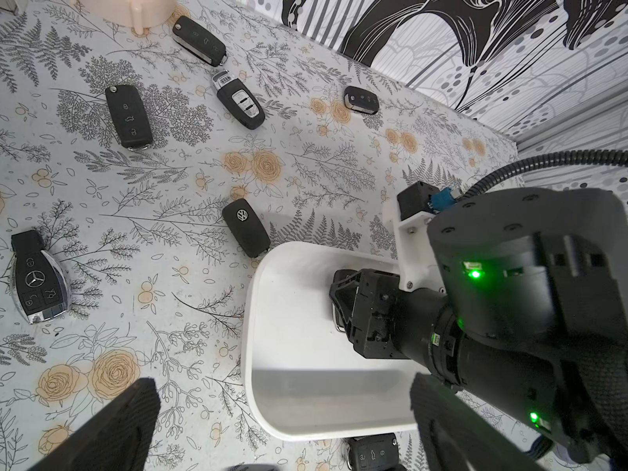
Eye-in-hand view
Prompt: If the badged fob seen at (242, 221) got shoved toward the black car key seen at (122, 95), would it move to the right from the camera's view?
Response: No

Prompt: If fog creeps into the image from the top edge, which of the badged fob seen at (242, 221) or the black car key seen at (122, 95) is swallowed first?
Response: The black car key

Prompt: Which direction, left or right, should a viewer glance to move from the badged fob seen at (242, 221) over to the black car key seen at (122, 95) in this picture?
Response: Left

